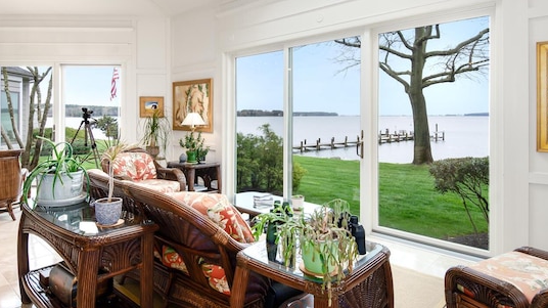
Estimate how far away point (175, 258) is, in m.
2.11
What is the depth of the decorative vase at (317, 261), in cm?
139.9
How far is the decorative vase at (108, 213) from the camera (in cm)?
181.9
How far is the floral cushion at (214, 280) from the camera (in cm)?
182.1
